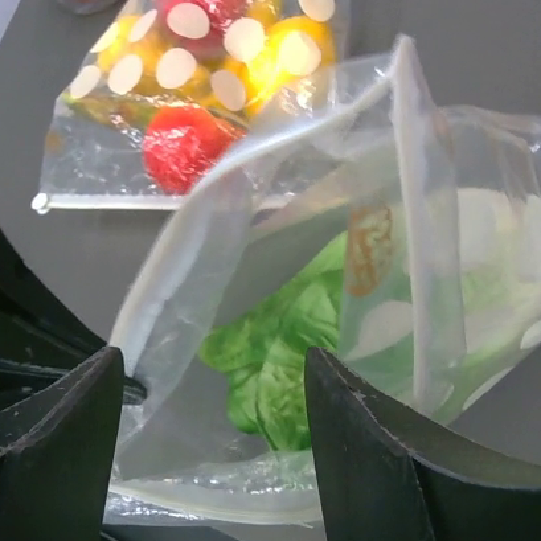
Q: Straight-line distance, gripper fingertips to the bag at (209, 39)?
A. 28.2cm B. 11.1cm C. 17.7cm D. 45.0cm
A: A. 28.2cm
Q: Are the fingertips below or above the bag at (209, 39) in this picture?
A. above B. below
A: B. below
